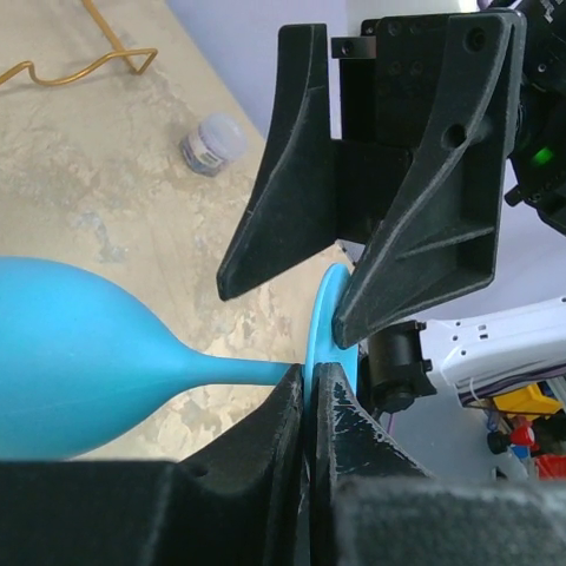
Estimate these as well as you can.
the small bottle at pixel (212, 144) measured length: 7.7 cm.
measured depth of the small bottle at pixel (212, 144): 58.8 cm.
the small bottle at pixel (212, 144) - width: 5.4 cm.
